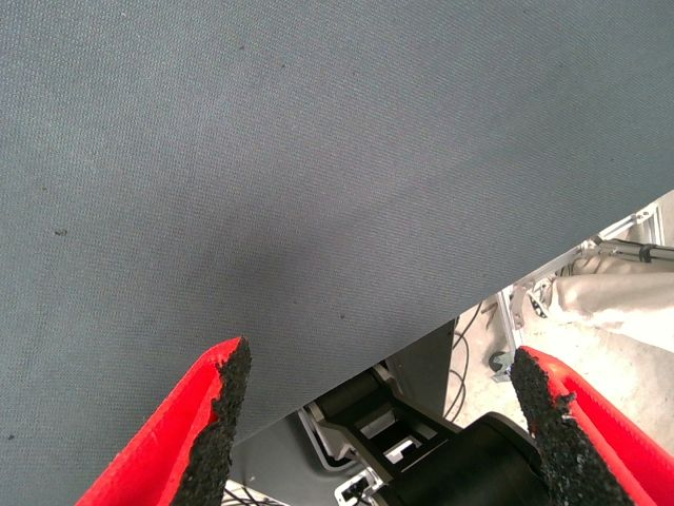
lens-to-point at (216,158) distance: 12.7 cm
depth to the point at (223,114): 12.6 cm
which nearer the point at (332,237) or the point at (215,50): the point at (215,50)
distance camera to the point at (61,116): 11.1 cm
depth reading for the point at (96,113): 11.4 cm
